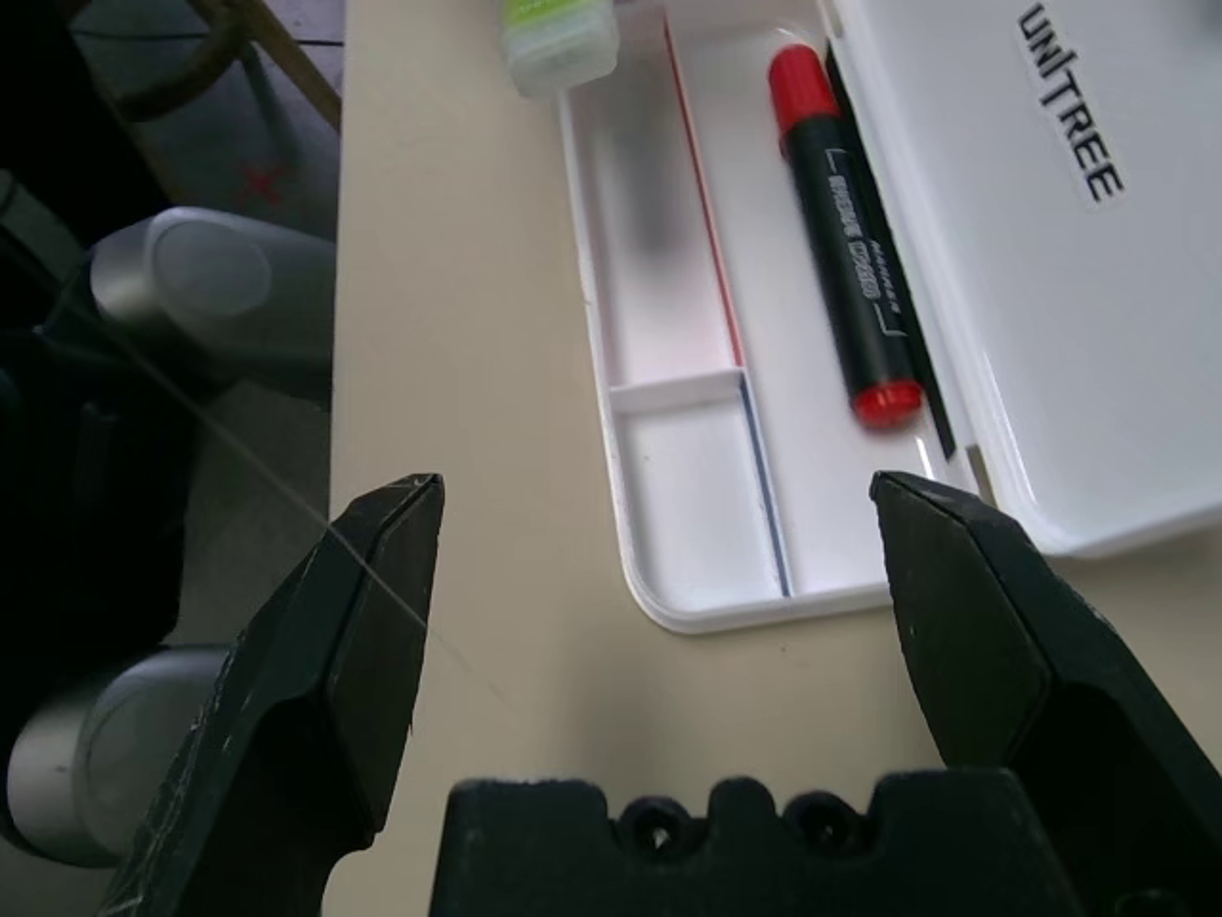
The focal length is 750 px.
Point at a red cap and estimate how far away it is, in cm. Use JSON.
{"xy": [804, 96], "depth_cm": 21.9}
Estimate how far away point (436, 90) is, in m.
0.26
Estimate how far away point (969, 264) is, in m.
0.19
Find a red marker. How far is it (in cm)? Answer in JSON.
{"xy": [854, 256], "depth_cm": 19.8}
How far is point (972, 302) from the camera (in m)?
0.19
